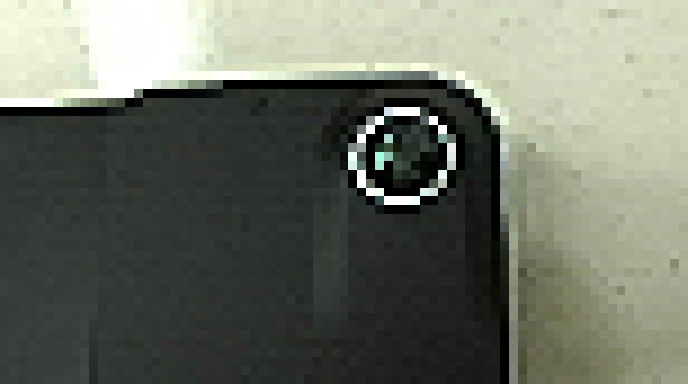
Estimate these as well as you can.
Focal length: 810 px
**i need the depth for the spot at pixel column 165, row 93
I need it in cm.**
48.2 cm.

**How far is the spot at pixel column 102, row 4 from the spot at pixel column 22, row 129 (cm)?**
32.4 cm.

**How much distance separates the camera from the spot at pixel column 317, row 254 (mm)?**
441 mm.

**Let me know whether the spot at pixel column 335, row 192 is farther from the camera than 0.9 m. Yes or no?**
No.

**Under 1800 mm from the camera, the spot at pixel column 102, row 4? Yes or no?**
Yes.

